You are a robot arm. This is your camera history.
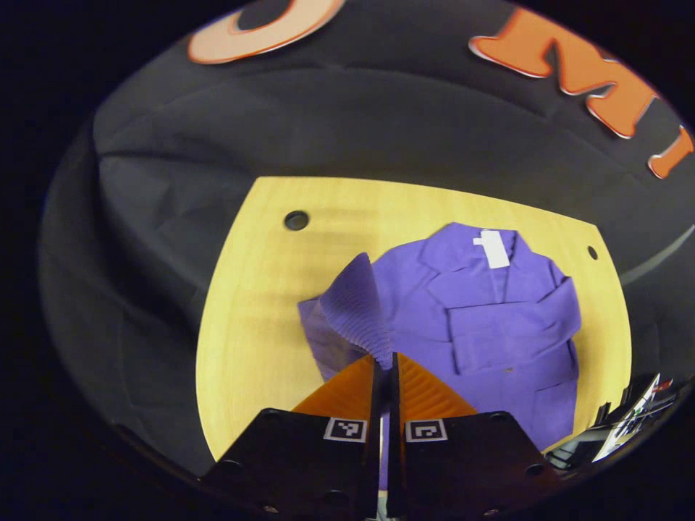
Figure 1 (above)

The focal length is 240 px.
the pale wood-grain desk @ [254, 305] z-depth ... 0.385 metres
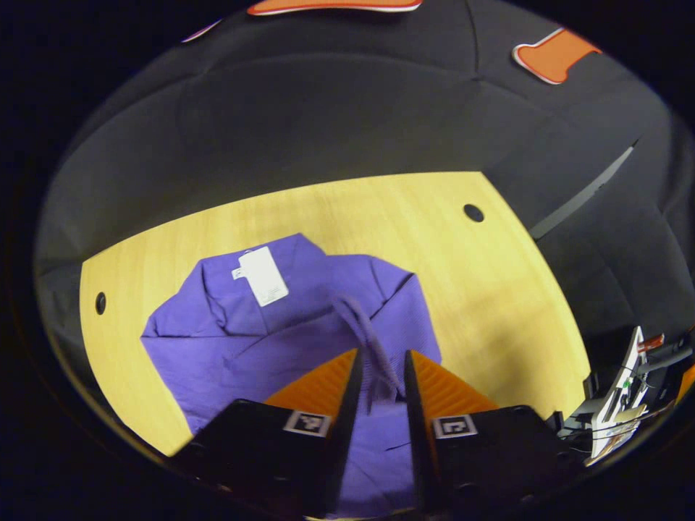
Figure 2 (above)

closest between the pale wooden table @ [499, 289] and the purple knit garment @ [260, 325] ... The purple knit garment
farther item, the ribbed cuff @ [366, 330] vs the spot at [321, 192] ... The spot at [321, 192]
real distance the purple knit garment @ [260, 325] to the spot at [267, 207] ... 0.251 metres
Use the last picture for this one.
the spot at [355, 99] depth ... 0.233 metres
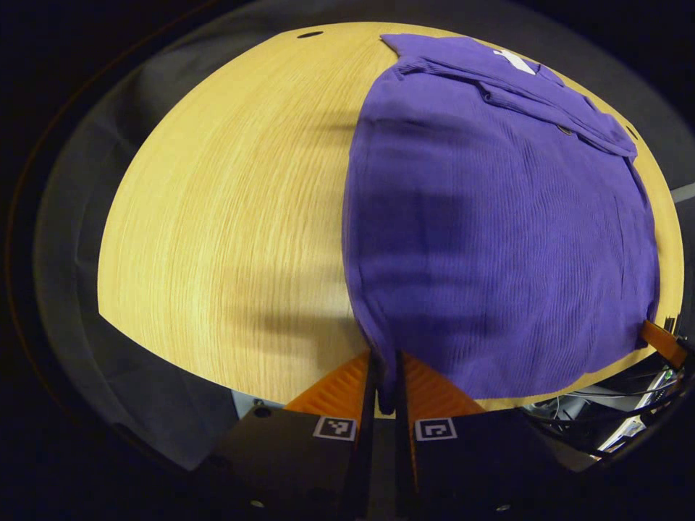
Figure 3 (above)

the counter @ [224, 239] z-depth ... 0.159 metres
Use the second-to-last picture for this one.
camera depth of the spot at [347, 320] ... 0.326 metres
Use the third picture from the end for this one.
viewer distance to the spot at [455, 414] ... 0.065 metres
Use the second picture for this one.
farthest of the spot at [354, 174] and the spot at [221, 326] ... The spot at [354, 174]
